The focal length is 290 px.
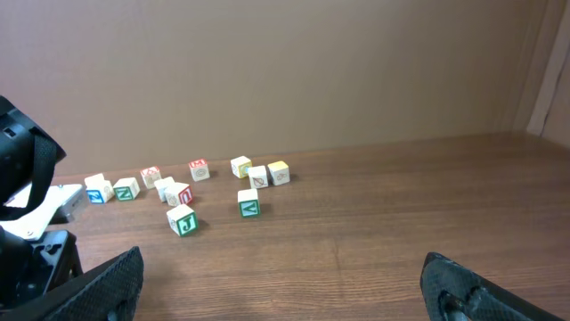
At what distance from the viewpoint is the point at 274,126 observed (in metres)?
0.620

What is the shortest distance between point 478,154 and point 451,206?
0.204 metres

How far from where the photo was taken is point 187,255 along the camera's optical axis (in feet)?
1.236

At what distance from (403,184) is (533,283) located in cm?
21.8

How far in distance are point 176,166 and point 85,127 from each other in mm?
205

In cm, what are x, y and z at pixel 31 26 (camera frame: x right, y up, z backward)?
(-45.3, 24.1, -51.8)

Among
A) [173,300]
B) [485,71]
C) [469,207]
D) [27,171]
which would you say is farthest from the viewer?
[485,71]

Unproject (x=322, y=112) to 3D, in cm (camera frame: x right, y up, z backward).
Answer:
(8.6, 9.9, -61.0)

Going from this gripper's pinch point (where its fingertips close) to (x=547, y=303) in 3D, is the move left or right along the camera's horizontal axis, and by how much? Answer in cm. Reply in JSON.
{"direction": "right", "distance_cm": 25.1}

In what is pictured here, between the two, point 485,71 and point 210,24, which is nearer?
point 210,24

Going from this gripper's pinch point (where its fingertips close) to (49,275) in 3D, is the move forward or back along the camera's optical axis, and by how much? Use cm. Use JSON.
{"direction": "forward", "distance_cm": 14.3}

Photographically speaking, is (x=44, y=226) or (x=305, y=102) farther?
(x=305, y=102)

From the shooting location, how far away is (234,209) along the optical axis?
0.465 m

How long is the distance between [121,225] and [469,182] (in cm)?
56.4

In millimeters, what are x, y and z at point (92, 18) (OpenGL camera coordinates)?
(-343, 255, -516)

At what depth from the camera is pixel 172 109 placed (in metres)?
0.596

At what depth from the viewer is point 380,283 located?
309mm

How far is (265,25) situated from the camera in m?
0.532

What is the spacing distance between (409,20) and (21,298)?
0.656 metres

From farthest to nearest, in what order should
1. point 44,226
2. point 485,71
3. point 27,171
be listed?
point 485,71
point 44,226
point 27,171

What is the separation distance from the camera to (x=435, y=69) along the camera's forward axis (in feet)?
1.898

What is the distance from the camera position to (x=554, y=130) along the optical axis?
58.4 cm

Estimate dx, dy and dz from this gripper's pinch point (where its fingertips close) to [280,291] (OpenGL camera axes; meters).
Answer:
(-0.002, -0.108, -0.218)

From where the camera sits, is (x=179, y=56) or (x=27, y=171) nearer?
(x=27, y=171)

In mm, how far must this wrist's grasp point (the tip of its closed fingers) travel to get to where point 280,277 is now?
255

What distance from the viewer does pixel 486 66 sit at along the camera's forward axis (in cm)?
57.8

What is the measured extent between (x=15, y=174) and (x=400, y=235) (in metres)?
0.392
